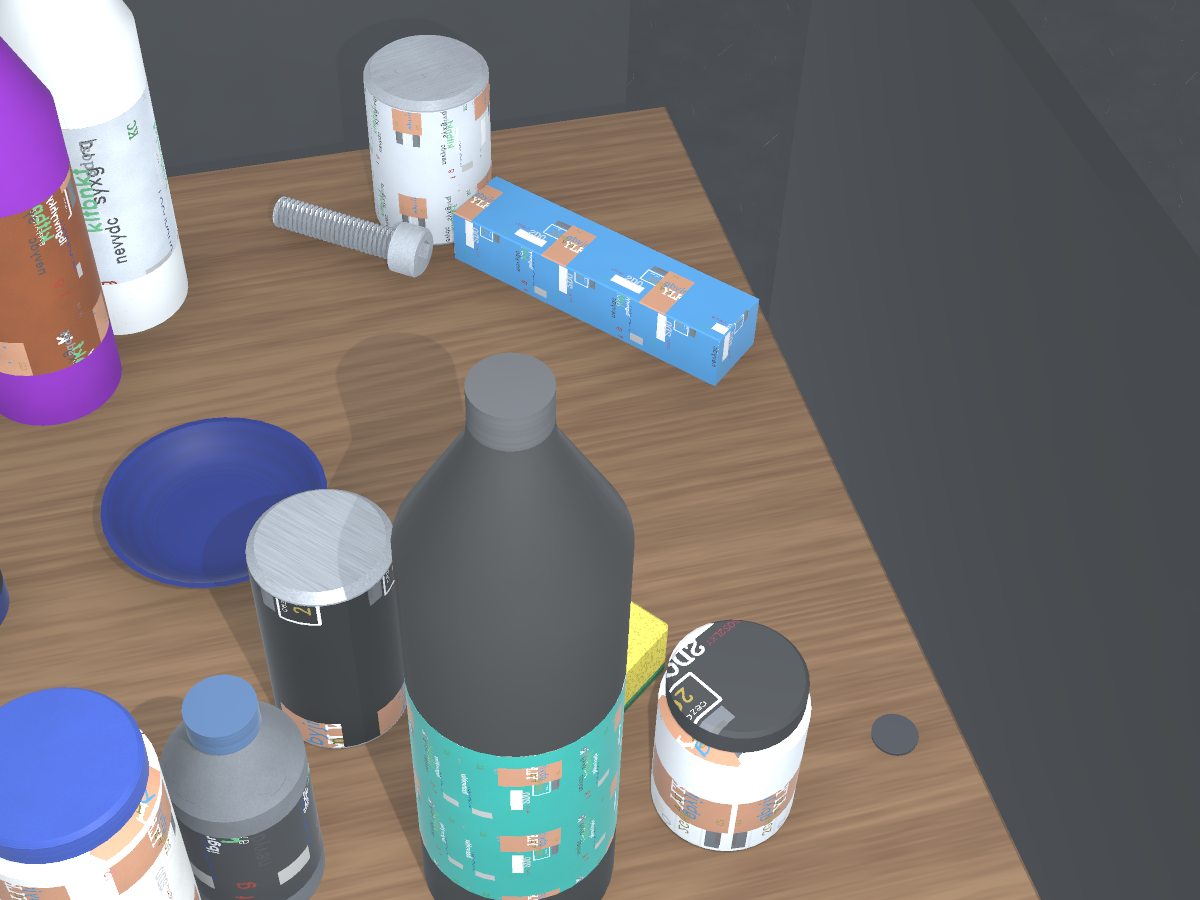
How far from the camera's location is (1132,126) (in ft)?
7.284

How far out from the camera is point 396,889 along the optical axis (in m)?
0.780

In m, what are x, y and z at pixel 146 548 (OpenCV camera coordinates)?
(-0.237, 0.051, 0.898)

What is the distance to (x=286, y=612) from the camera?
74.8 cm

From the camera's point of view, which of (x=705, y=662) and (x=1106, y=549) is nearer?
(x=705, y=662)

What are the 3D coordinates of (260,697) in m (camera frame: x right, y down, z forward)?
(-0.167, 0.122, 0.848)

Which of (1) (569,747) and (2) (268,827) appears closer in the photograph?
(1) (569,747)

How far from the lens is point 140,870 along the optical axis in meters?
0.663

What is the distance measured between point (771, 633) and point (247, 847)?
242 millimetres

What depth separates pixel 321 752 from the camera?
82.8cm

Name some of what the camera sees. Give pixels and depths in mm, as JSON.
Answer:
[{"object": "can", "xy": [427, 130], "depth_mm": 1003}, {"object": "coin", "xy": [894, 734], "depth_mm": 840}]

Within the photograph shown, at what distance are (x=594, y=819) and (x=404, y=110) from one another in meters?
0.462

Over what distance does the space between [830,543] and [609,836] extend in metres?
0.243

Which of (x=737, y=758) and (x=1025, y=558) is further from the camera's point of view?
(x=1025, y=558)

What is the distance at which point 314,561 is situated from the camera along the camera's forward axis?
751 millimetres

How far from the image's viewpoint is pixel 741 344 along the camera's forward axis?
1005 millimetres

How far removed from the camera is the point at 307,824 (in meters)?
0.741

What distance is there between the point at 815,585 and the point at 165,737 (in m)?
0.338
